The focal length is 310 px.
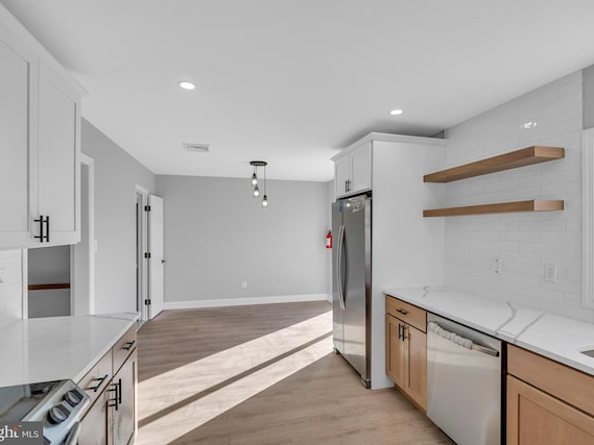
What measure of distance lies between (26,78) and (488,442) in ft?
10.2

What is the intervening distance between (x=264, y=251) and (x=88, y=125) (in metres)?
3.76

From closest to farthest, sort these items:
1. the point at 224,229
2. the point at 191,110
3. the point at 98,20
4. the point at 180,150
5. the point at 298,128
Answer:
the point at 98,20 → the point at 191,110 → the point at 298,128 → the point at 180,150 → the point at 224,229

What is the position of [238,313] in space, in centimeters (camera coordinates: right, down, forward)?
(-101, 158, 536)

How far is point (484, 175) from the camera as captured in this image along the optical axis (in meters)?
2.57

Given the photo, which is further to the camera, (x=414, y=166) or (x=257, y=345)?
(x=257, y=345)

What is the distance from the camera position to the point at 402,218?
115 inches

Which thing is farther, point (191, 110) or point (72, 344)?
point (191, 110)

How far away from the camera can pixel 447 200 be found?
3.01m

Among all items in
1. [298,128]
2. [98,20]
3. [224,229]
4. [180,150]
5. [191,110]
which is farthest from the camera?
[224,229]

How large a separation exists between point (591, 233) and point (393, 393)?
199 centimetres

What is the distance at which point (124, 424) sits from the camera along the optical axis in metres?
1.88

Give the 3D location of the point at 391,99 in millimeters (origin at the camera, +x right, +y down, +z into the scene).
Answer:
(732, -945, 2339)

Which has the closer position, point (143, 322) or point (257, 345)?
point (257, 345)

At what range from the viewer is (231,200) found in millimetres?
5918

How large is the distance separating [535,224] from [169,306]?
18.1ft

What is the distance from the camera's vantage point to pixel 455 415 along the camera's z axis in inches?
78.6

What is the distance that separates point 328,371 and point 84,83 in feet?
10.5

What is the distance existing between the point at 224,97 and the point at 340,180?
1698 mm

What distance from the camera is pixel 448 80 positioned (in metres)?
2.04

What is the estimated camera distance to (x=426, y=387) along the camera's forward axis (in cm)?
229

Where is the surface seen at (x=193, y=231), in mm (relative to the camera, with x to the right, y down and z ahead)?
(-1916, 175, 5772)

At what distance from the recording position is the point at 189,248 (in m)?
5.75
